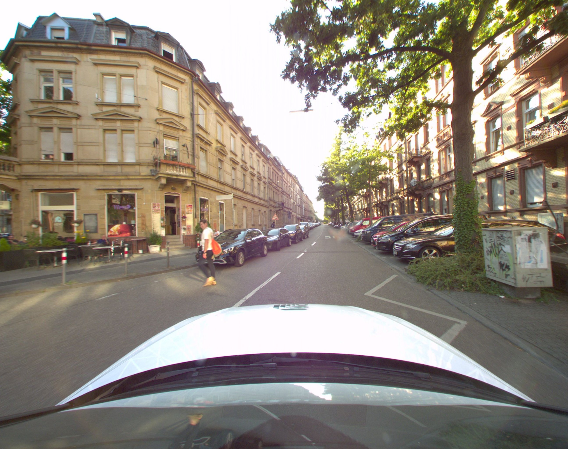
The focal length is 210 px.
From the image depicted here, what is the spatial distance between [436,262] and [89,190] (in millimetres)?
17855

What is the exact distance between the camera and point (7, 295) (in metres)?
5.67

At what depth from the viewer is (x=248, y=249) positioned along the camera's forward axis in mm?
9121

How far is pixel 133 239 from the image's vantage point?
13075 mm

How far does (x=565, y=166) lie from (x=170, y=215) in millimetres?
25640

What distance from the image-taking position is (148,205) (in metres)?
13.3

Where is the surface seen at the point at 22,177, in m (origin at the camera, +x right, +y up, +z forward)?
(-15.42, 2.64, 12.34)

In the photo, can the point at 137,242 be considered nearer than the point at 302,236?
Yes

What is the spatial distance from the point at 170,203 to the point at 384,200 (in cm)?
3522

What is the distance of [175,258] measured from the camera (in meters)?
10.8

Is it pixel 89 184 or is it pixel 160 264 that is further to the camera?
pixel 89 184

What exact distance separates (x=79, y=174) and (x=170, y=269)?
10.4 metres

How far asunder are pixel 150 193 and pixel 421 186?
25.4 metres

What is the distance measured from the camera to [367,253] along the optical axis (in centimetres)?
1128

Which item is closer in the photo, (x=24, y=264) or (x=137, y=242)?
(x=24, y=264)

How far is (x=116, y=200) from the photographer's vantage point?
14.9m

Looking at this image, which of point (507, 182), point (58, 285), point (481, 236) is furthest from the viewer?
point (507, 182)

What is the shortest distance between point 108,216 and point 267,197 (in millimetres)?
23365

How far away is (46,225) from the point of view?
13008mm

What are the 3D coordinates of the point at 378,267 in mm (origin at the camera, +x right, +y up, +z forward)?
(3179, -1527, 7466)

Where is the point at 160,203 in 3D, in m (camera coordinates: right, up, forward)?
(-8.26, 1.29, 13.76)

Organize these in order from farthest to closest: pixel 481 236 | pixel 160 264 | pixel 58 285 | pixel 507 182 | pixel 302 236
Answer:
pixel 302 236, pixel 507 182, pixel 160 264, pixel 58 285, pixel 481 236

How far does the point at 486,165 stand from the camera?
14.2 metres
